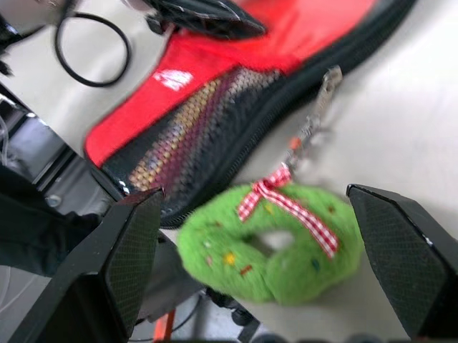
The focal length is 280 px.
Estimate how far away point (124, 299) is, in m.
0.067
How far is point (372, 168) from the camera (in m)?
0.138
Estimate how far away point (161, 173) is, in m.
0.173
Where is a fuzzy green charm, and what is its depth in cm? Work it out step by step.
Pixel: (291, 276)
Edge pixels: (270, 202), (270, 300)
Size in pixels = 300 - 202 = 98 px
Actual size ≈ 4.4 cm
Depth = focal length × actual size / size in pixels = 280 × 4.4 / 98 = 12.6 cm
